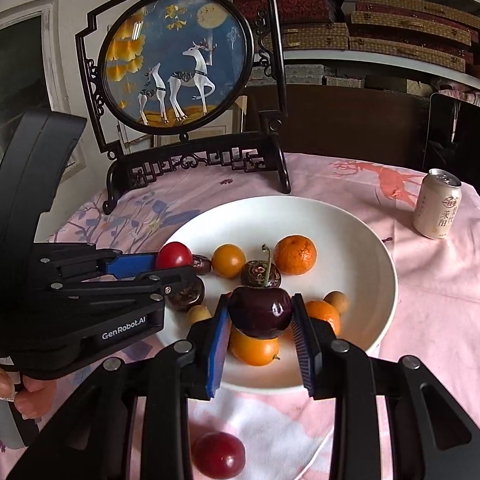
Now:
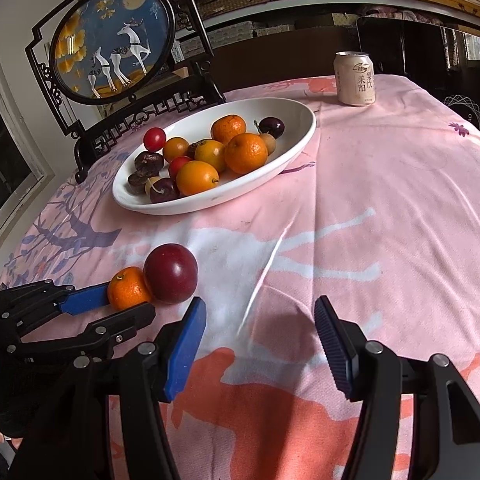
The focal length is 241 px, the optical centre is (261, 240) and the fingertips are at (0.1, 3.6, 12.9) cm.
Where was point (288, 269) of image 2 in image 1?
[326, 471]
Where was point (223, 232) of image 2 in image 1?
[272, 412]
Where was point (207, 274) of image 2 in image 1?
[250, 451]
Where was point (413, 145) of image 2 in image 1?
[473, 327]
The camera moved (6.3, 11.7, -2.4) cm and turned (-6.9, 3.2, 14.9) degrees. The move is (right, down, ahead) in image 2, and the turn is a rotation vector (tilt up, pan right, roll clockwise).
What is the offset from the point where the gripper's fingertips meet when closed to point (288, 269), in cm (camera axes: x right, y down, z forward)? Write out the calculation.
In image 1: (326, 471)
Lens distortion: too large to triangulate
Depth: about 15.5 cm
Right of the camera = (x - centre x) * depth / focal length = (288 - 261) * 15.5 / 241 = 1.7 cm
Down from the camera = (y - centre y) * depth / focal length = (269 - 240) * 15.5 / 241 = 1.9 cm
From the fingertips = (right, down, depth) - fingertips = (1.7, 1.9, 15.5) - (0.1, 3.6, 12.9) = (1.6, -1.7, 2.6) cm
Would closing now pinch that exact spot? no
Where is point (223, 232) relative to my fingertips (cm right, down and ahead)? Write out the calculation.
In image 1: (272, 412)
Lens distortion: too large to triangulate
Depth: about 19.5 cm
Right of the camera = (x - centre x) * depth / focal length = (223 - 261) * 19.5 / 241 = -3.1 cm
Down from the camera = (y - centre y) * depth / focal length = (232 - 240) * 19.5 / 241 = -0.6 cm
From the fingertips = (right, down, depth) - fingertips = (-3.1, -0.6, 19.5) - (0.1, 3.6, 12.9) = (-3.2, -4.2, 6.6) cm
Would closing now pinch that exact spot? no
